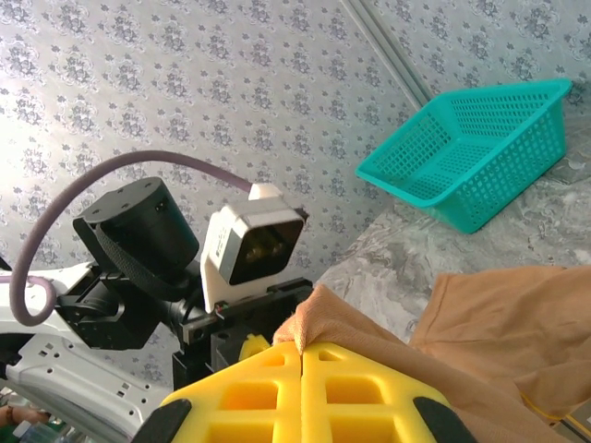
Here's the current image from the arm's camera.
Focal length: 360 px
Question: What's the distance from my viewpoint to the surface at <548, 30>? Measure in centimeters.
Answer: I'd estimate 53.5 centimeters.

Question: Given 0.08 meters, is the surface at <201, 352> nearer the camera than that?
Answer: nope

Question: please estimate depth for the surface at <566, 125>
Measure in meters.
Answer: 0.580 meters or so.

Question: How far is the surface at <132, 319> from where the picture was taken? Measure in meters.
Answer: Looks like 0.279 meters.

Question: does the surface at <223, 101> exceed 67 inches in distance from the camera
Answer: nope

